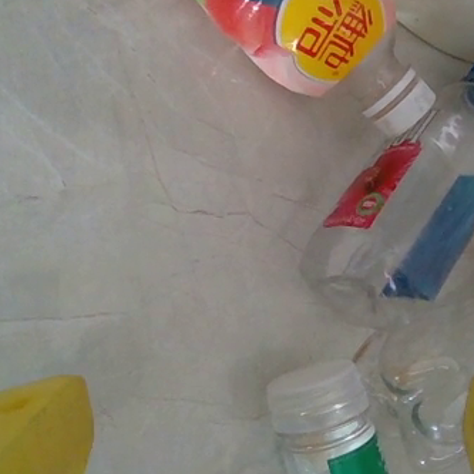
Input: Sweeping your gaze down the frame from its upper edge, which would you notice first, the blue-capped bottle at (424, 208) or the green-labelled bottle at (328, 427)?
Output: the blue-capped bottle
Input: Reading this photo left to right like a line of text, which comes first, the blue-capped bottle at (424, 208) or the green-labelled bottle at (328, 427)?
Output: the green-labelled bottle
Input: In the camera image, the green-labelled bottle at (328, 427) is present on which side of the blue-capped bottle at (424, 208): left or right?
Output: left
